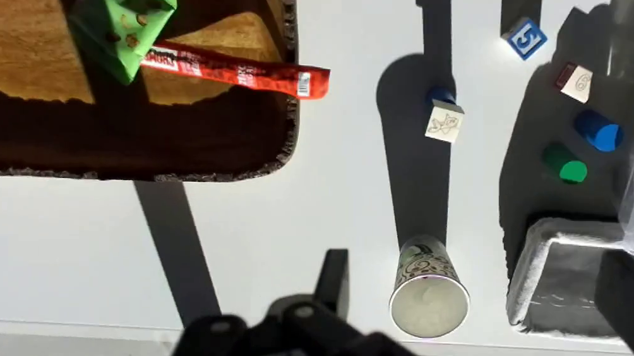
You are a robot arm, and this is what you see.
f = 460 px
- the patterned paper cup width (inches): 3.2
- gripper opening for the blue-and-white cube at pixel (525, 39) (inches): 1.2
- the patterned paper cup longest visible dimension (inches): 4.7
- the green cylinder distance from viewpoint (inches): 19.1
